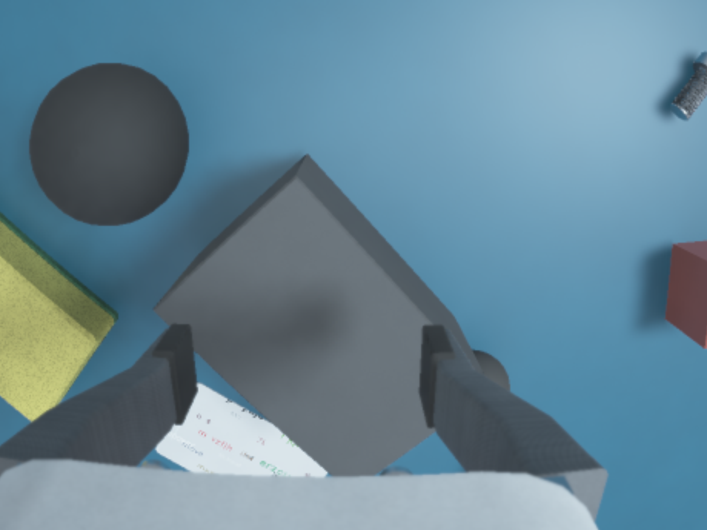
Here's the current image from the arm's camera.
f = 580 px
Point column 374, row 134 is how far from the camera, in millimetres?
roughly 252 millimetres
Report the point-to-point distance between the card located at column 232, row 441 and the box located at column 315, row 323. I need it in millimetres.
roughly 133 millimetres
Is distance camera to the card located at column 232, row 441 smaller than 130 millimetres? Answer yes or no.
no
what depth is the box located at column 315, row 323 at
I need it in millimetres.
roughly 196 millimetres
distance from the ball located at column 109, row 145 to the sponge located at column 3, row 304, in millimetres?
roughly 109 millimetres
